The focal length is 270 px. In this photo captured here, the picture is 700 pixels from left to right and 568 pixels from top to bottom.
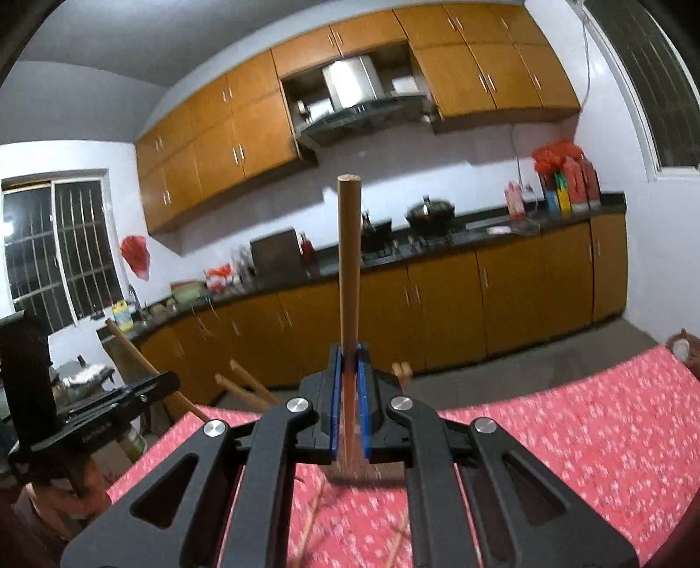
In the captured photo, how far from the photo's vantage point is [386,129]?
1.693 m

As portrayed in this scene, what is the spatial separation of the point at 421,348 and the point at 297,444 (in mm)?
1503

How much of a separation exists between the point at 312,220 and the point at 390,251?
77.2cm

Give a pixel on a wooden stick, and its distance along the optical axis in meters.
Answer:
[348, 262], 0.085 meters

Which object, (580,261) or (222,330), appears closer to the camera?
(580,261)

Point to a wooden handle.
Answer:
(139, 355)

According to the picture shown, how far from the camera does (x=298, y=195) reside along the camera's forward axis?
77.30 inches

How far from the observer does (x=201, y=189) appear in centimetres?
171.6

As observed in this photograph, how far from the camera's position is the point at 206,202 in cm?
181.8

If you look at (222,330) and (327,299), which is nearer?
(327,299)

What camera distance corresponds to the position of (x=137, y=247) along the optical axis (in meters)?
1.758

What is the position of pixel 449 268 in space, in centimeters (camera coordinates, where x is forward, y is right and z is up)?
(132.3, 51.5, 7.7)

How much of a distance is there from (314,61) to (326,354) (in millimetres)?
1912

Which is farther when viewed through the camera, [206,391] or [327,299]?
[206,391]

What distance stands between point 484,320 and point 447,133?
1305 mm

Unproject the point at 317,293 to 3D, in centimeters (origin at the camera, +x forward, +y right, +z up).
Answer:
(150.1, -17.8, -5.3)

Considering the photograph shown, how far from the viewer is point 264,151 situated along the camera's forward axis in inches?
60.99

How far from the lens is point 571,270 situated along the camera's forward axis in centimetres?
116.0

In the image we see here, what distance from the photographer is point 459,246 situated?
4.215 feet
